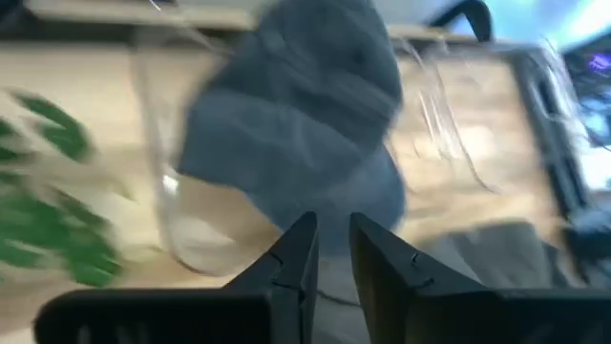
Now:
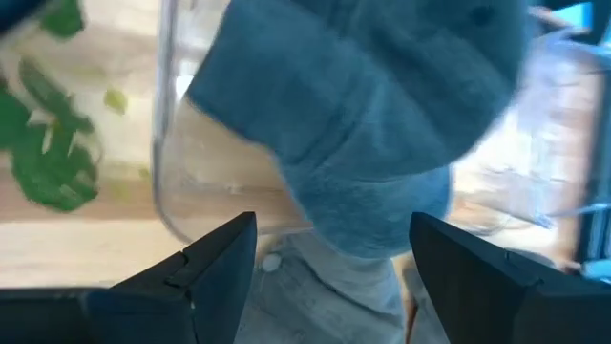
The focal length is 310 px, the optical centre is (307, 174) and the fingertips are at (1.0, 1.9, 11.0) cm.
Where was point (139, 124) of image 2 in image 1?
[145, 215]
